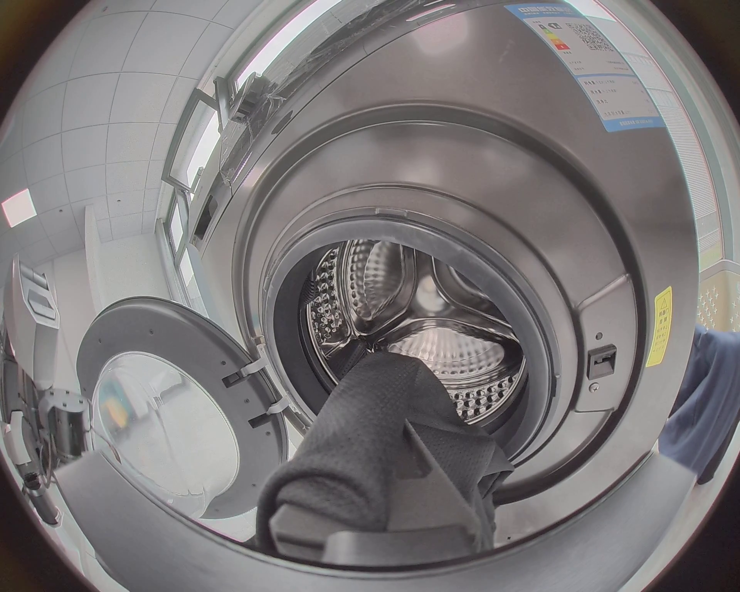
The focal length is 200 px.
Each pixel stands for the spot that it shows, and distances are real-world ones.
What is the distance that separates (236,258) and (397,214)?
22.3 cm

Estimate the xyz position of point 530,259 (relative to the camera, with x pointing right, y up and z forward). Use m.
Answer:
(0.093, 0.021, 0.096)

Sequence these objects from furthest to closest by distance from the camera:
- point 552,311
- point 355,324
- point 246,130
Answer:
point 355,324 → point 246,130 → point 552,311

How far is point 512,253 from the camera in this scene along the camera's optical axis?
0.10 metres

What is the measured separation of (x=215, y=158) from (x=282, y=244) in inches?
7.21

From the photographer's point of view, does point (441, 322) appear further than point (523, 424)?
Yes

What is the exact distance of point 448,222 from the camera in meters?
0.11

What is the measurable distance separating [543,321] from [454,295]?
302 mm

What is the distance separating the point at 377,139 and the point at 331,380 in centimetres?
33.4

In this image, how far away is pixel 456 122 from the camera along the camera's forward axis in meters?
0.09

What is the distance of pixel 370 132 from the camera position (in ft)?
0.36

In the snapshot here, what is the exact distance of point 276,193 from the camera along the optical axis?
0.550ft

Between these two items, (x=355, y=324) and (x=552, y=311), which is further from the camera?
(x=355, y=324)

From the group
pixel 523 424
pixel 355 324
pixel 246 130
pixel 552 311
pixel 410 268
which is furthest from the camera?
pixel 355 324

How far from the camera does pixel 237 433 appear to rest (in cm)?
23.7

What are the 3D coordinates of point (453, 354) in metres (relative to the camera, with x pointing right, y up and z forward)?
(0.197, -0.140, 0.442)

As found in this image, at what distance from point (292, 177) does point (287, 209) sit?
0.097ft

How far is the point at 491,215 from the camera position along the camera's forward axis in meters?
0.10

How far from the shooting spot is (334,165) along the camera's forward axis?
133 millimetres

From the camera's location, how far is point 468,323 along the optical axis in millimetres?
401

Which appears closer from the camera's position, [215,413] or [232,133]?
[232,133]

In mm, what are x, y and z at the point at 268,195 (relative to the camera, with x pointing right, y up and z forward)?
(-101, 99, 173)

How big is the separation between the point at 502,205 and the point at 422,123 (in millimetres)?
67
